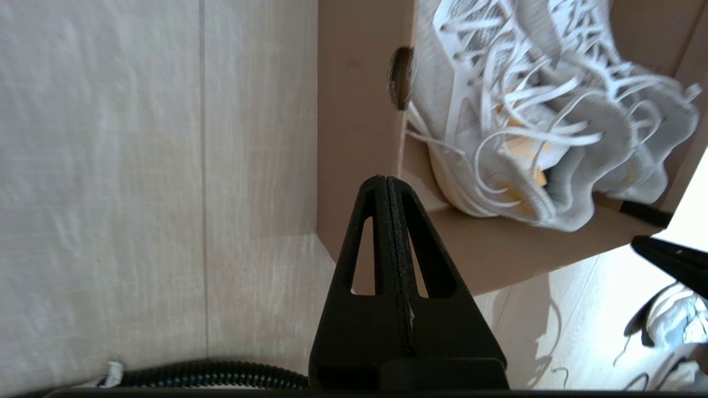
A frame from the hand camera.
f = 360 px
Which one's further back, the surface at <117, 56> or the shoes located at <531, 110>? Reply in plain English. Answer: The shoes located at <531, 110> is farther.
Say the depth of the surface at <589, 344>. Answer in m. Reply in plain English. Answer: Somewhere near 0.696 m.
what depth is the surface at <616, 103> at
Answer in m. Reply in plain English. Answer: About 0.241 m from the camera.
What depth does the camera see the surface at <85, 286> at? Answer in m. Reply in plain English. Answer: 0.252 m or so.
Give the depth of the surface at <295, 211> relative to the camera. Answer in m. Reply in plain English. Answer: I'd say 0.302 m.
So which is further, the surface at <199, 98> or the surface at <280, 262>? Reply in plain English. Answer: The farther one is the surface at <280, 262>.
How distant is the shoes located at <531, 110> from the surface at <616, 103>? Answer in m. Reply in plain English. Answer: That's roughly 0.054 m.
